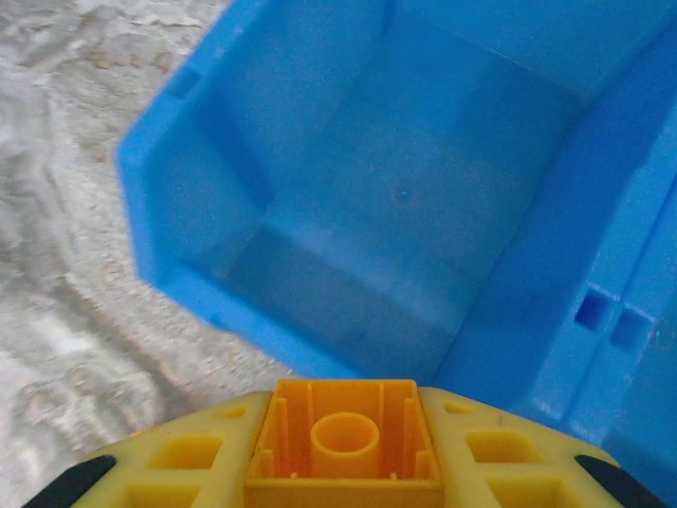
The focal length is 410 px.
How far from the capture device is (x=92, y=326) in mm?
229

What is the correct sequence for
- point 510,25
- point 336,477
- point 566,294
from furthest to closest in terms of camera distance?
point 510,25, point 566,294, point 336,477

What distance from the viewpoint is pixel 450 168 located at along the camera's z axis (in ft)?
0.792

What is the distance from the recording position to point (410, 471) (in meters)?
0.083

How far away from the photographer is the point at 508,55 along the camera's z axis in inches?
9.74

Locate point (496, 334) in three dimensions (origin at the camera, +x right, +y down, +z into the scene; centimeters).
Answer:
(6.2, 3.2, 16.3)

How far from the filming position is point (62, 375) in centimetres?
22.4

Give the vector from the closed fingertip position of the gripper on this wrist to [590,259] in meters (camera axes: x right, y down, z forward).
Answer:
(0.073, -0.034, 0.028)

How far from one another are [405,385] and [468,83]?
0.716 ft

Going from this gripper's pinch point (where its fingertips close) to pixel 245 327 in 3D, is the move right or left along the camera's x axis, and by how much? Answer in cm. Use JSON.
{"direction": "left", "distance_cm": 4.0}

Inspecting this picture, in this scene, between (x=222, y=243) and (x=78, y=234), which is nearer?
(x=222, y=243)

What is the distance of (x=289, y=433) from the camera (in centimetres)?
9.1

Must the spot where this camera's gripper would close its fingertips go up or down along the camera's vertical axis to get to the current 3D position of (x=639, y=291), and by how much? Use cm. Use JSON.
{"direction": "up", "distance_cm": 2.5}

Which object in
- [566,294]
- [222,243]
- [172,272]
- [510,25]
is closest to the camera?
[566,294]

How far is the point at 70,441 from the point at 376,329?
17.2 cm

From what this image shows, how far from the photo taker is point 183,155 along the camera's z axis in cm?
14.3

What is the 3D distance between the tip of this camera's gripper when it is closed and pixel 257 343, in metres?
0.086

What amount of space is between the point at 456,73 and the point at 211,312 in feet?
0.657

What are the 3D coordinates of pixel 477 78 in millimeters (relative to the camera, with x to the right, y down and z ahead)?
(84, -107, 250)

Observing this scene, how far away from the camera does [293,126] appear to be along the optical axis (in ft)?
0.688

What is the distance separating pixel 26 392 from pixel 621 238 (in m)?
0.284

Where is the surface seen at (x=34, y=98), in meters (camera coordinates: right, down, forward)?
(-0.197, -0.100, 0.263)

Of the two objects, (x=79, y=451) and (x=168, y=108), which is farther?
(x=79, y=451)

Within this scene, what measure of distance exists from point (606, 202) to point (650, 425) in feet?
0.474

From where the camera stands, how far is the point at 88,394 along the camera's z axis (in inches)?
8.70

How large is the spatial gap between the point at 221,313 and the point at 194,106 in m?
0.083

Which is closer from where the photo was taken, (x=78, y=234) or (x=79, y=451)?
(x=79, y=451)
